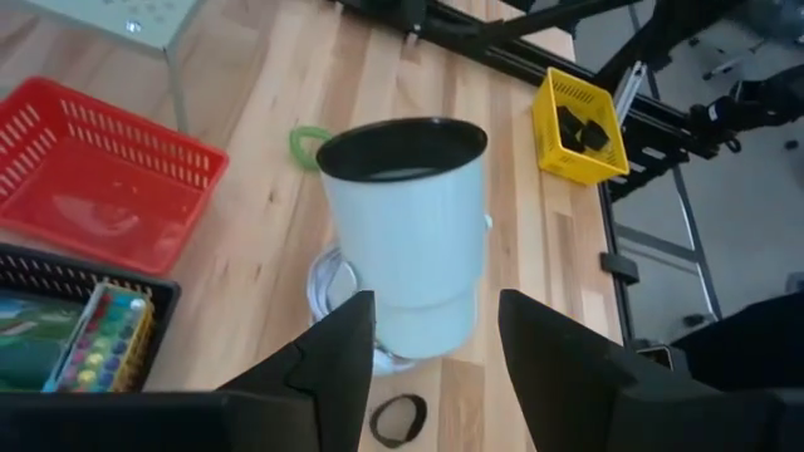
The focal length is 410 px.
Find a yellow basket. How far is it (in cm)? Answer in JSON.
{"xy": [591, 167], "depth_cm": 53.3}
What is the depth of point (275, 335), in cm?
34.1
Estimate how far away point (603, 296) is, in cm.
49.7
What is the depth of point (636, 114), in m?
0.68
